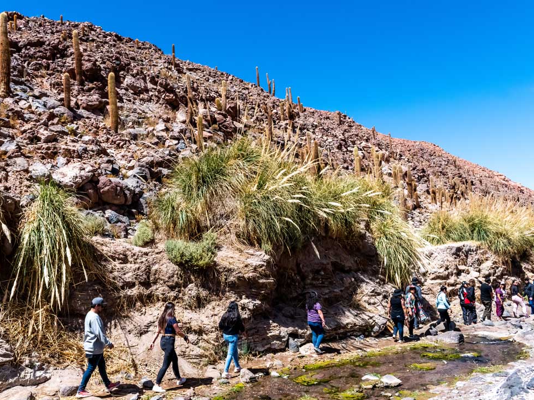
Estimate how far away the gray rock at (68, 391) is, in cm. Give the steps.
Edges: (58, 390), (77, 390)
True span ≈ 28.0 cm
Span in pixels = 77 - 58 = 19 px
Focal length ≈ 360 px
Depth = focal length * true span / span in pixels = 360 * 28.0 / 19 = 530.5 cm
